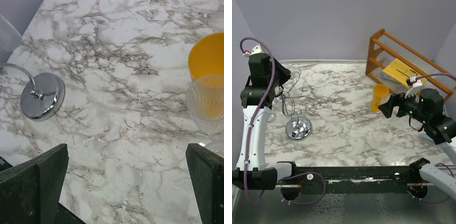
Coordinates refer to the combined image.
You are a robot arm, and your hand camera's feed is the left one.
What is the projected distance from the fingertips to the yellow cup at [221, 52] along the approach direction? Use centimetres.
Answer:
17.7 centimetres
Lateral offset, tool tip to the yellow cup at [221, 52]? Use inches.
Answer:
Right: 5.2 inches
